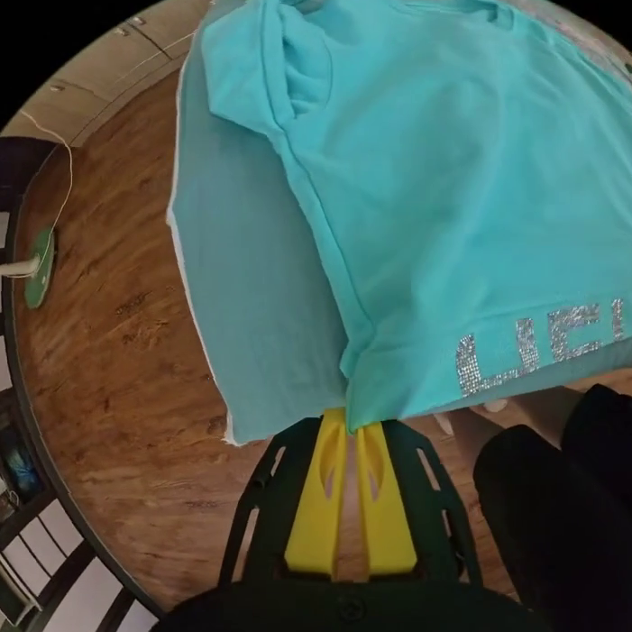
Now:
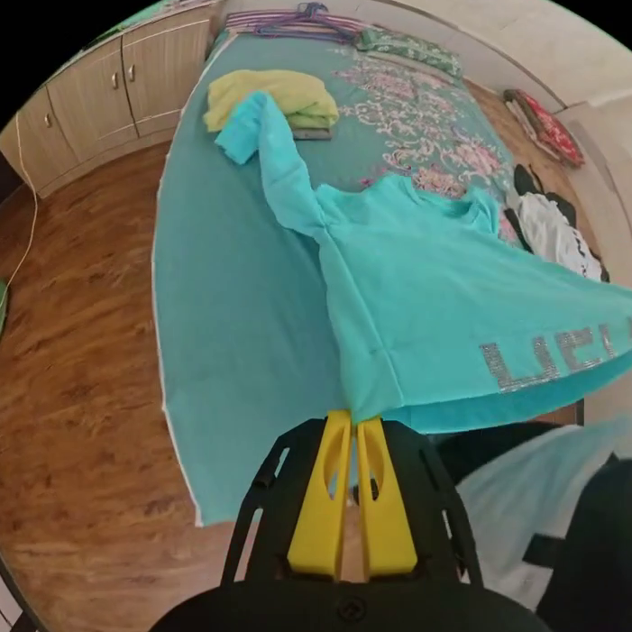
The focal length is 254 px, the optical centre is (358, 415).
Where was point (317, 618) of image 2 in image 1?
on the gripper
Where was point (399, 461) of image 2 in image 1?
on the gripper
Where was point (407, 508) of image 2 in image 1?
on the gripper
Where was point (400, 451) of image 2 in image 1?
on the gripper
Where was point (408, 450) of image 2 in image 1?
on the gripper
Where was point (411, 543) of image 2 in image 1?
on the gripper
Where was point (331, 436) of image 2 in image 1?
moved
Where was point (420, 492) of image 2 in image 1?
on the gripper
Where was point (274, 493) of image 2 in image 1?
on the gripper
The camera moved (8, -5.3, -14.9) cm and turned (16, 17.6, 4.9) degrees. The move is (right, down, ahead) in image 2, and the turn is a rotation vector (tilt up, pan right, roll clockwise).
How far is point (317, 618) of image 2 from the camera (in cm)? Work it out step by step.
In image 1: it moves with the camera, so can't triangulate
Estimated depth ≈ 4.4 cm
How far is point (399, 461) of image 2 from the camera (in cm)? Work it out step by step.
In image 1: it moves with the camera, so can't triangulate
Estimated depth ≈ 9.3 cm
